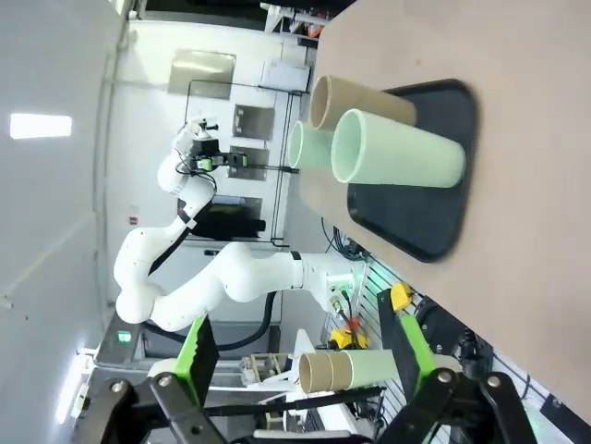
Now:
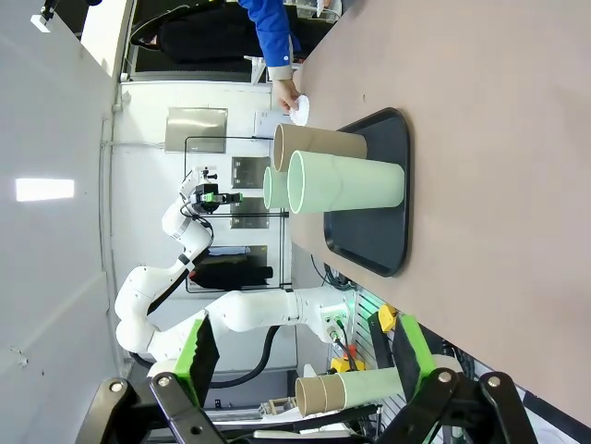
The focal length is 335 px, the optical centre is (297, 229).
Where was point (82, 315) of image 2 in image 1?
[69, 257]
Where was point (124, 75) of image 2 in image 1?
[132, 13]
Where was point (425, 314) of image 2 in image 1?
[466, 311]
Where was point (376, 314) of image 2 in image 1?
[387, 291]
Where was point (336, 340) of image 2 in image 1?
[340, 312]
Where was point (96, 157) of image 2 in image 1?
[96, 95]
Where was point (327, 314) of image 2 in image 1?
[332, 283]
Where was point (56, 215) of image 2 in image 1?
[50, 152]
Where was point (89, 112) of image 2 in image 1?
[93, 49]
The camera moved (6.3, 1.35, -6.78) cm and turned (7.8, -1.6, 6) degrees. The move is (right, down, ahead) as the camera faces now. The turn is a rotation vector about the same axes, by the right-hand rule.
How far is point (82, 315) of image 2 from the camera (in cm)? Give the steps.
Same point in image 1: (69, 257)
Lens distortion: too large to triangulate
Estimated depth ≈ 292.2 cm
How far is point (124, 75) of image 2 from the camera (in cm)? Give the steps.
Same point in image 1: (132, 13)
Lens distortion: too large to triangulate
Estimated depth ≈ 382.4 cm
